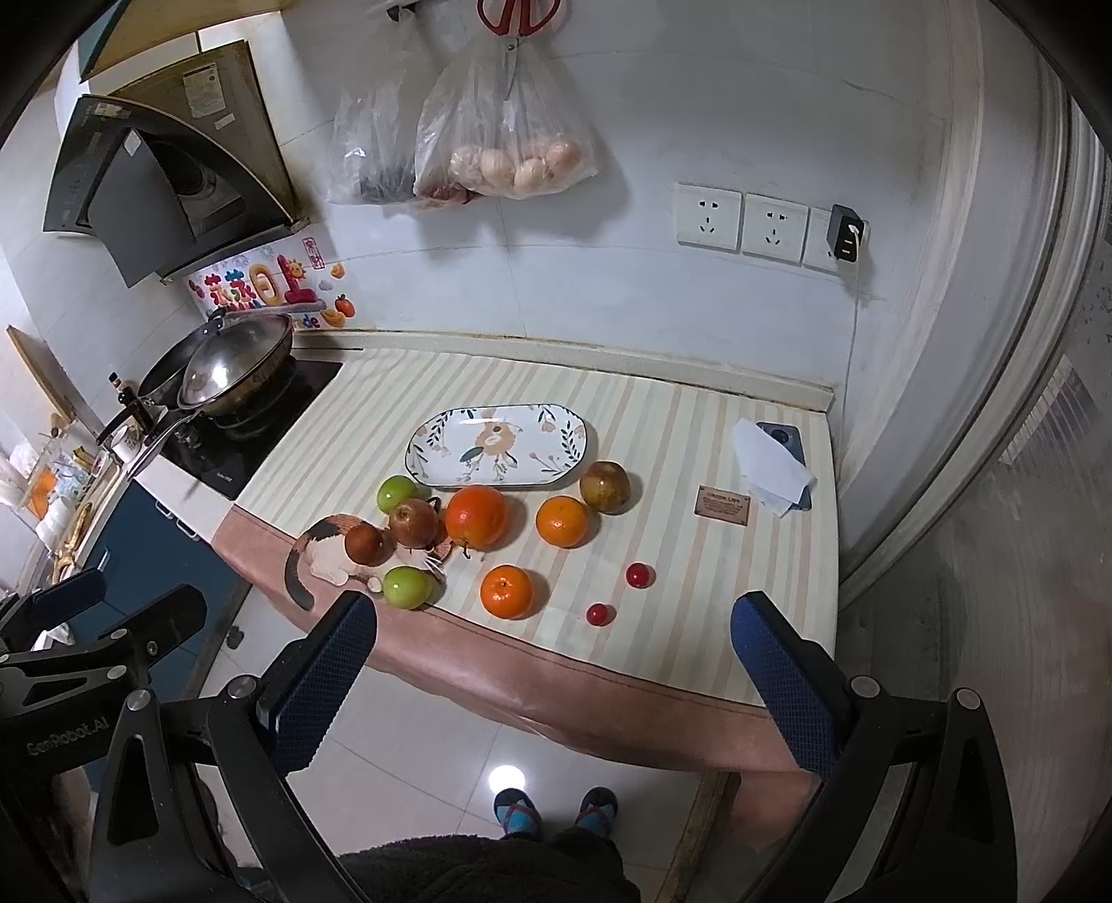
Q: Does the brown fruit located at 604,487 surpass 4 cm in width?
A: Yes
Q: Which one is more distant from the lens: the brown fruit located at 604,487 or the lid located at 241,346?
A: I think the lid.
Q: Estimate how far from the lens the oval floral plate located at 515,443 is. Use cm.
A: Roughly 64.3 cm from the viewpoint.
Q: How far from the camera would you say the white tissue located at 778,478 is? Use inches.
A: About 20.4 in.
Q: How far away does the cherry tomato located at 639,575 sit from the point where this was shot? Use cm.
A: The camera is 47.7 cm from the cherry tomato located at 639,575.
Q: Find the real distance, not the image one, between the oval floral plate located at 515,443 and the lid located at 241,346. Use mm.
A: It's about 621 mm.
